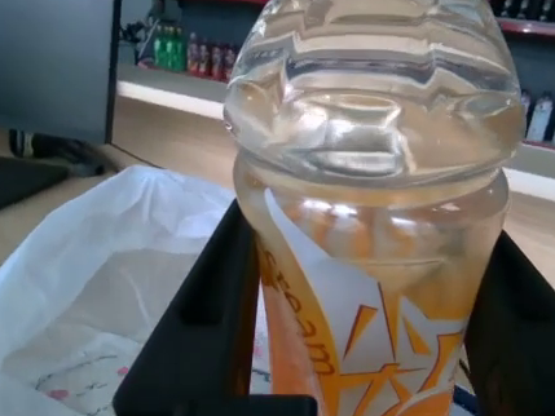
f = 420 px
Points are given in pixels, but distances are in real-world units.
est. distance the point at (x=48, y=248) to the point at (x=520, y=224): 455 mm
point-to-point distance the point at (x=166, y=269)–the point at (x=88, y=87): 264 mm
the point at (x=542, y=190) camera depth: 331 mm
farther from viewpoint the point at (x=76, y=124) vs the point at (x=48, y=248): the point at (x=76, y=124)
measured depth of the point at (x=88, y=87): 549 mm
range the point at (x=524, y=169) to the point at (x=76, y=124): 515 mm
